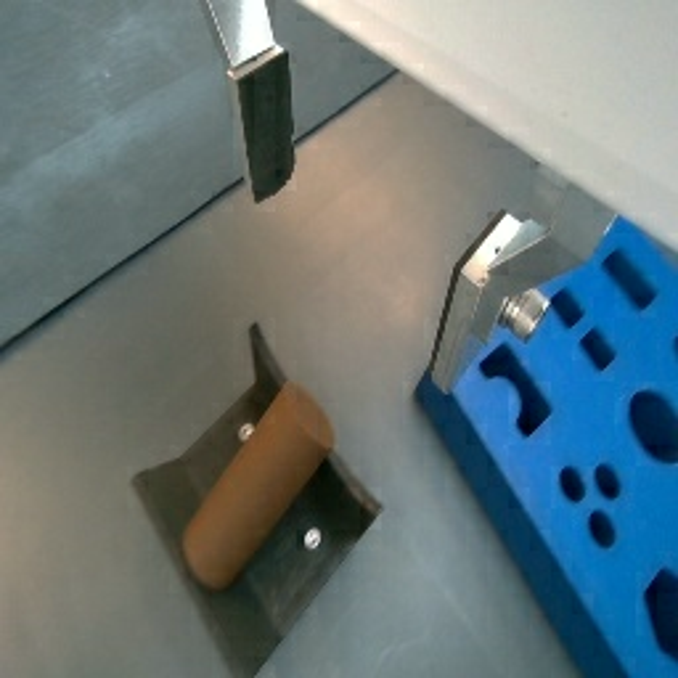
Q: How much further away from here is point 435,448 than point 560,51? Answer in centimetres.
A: I'd say 26.8cm.
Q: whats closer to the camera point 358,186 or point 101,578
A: Should be point 101,578.
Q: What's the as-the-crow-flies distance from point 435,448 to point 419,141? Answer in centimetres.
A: Straight line: 25.8cm.
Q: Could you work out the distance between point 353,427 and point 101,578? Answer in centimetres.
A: Estimated: 19.4cm.
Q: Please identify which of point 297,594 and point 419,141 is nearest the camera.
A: Point 297,594 is closest.
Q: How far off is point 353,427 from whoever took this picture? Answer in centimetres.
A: It's roughly 33.1cm from the lens.
